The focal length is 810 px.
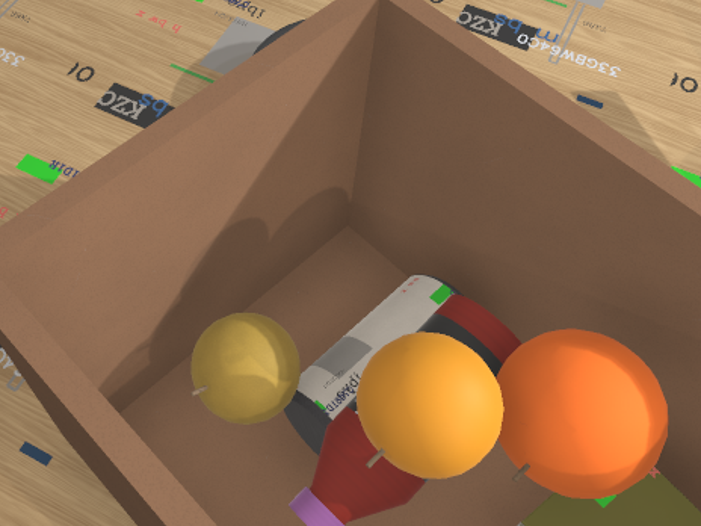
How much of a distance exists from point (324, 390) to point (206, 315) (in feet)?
0.33

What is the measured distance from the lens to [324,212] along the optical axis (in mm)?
553

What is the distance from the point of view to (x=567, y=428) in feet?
1.20

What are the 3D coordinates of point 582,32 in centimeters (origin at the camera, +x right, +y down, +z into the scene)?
(20.1, -20.2, 73.0)

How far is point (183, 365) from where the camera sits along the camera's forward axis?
53.8 cm

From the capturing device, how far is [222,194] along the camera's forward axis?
1.413 ft

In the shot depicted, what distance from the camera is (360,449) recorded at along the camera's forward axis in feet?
1.34

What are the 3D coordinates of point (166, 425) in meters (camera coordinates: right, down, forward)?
(-0.118, 0.104, 0.516)

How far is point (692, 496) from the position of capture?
500 millimetres

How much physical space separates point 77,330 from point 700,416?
0.33m

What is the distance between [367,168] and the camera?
534mm

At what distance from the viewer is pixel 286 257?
1.824 feet

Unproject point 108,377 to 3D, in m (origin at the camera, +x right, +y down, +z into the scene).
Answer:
(-0.143, 0.067, 0.470)

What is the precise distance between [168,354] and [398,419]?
21.2 cm

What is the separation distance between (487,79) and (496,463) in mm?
248

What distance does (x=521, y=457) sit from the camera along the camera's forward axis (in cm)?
38.8
